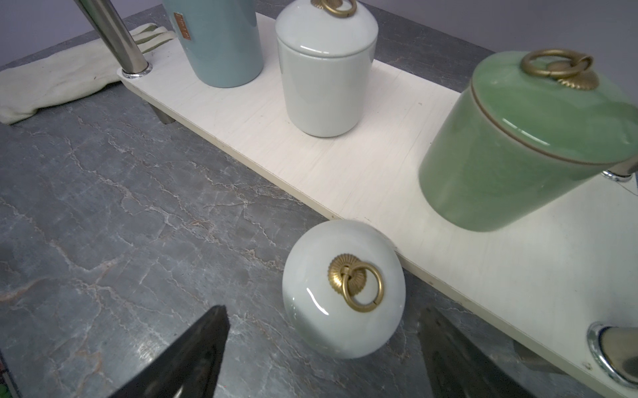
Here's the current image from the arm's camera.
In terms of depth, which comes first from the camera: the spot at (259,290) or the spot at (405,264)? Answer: the spot at (405,264)
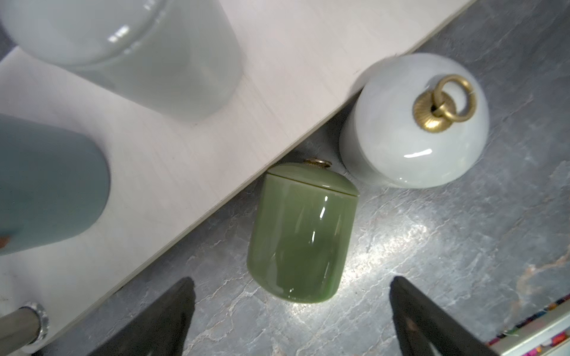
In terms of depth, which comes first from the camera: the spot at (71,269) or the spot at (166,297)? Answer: the spot at (166,297)
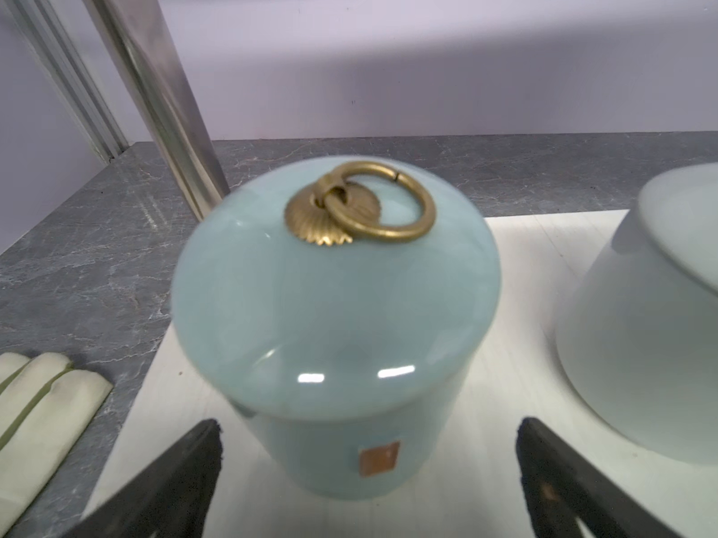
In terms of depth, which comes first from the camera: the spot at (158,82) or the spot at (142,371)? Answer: the spot at (158,82)
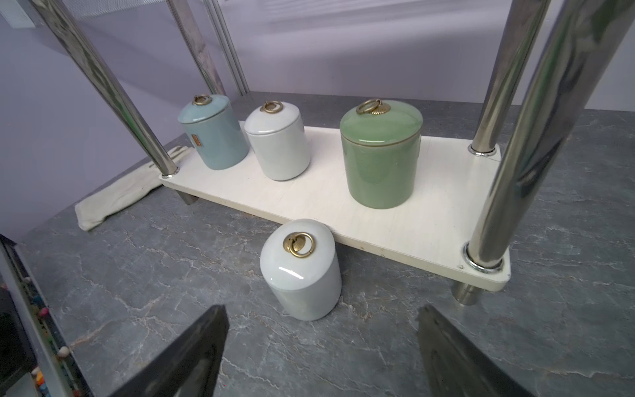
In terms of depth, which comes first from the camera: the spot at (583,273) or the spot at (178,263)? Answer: the spot at (583,273)
